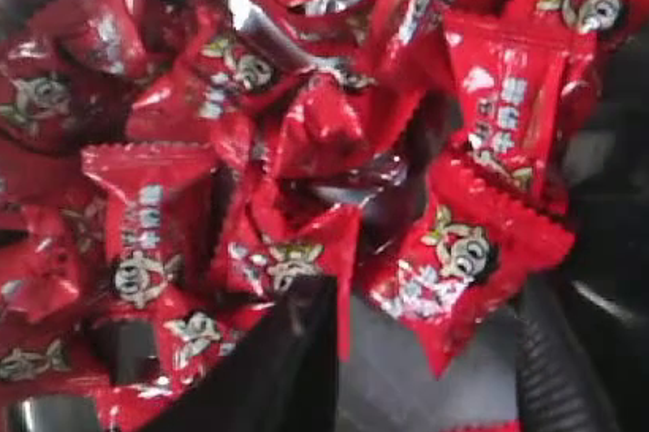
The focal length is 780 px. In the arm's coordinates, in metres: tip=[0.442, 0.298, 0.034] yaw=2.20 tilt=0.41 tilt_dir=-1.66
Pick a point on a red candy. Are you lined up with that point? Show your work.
Red candy: at (467, 255)
Going straight down, the gripper lands at: (466, 288)
Gap right in the picture ≈ 0.001 m
Gap up in the picture ≈ 0.007 m
Picture right, in the arm's axes = (cos(yaw), sin(yaw)) = (cos(2.20), sin(2.20)) = (-0.589, 0.808)
Picture up, in the arm's axes = (-sin(yaw), cos(yaw)) = (-0.808, -0.589)
Move = gap right · picture right + gap up · picture up = 0.001 · (-0.589, 0.808) + 0.007 · (-0.808, -0.589) = (-0.006, -0.003) m
Goal = tip + move = (0.442, 0.298) + (-0.006, -0.003) = (0.436, 0.295) m
Distance to move = √((-0.006)² + (-0.003)²) = 0.007 m
Lined up (within 0.02 m)? 0.007 < 0.02, so yes
